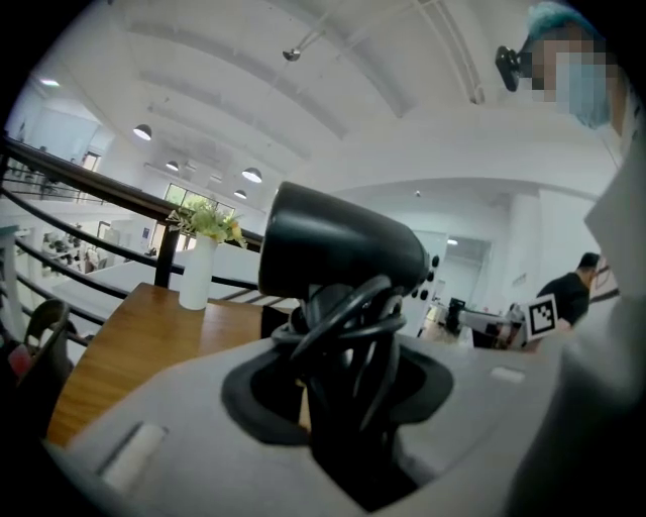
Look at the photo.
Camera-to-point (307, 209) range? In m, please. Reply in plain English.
Along the camera's viewing axis, point (307, 209) is 0.09 meters out.
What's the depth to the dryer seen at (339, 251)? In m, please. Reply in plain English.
The distance between the lens and the dryer seen at (339, 251) is 0.10 meters.
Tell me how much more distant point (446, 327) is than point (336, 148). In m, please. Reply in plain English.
Point (446, 327) is farther from the camera than point (336, 148) by 1.26 meters.
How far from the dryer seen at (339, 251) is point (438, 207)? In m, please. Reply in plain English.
From point (438, 207) to the dryer seen at (339, 251) it is 3.72 meters.
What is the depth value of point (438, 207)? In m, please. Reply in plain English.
The range from the camera to point (438, 207) is 2.79 meters.
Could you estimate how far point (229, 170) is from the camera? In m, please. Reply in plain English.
The scene depth at point (229, 170) is 4.08 meters.
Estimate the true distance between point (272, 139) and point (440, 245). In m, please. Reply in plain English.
The distance of point (272, 139) from point (440, 245) is about 4.51 meters.
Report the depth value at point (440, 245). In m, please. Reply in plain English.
The distance between the lens and point (440, 245) is 2.80 meters.
